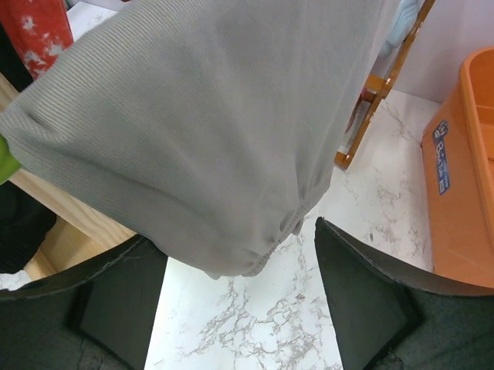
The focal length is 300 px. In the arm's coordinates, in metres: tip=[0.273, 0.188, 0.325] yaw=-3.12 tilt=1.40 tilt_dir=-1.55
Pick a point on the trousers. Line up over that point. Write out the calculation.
Trousers: at (209, 131)
Going straight down, the gripper lands at: (244, 315)
Error right in the image ≈ -0.012 m
Error up in the image ≈ 0.018 m
Image right, in the arm's axes = (cos(yaw), sin(yaw)) = (cos(-3.12), sin(-3.12)) = (-1.000, -0.022)
Image up, in the arm's axes = (-sin(yaw), cos(yaw)) = (0.022, -1.000)
Move = error right * image right + error up * image up = -0.012 * (-1.000, -0.022) + 0.018 * (0.022, -1.000) = (0.012, -0.018) m
New position = tip + move = (0.273, 0.188) + (0.012, -0.018) = (0.285, 0.170) m
Length of the move = sqrt(0.012^2 + (-0.018)^2) = 0.022 m
Lined up before moving (within 0.02 m)? 0.022 >= 0.02, so no
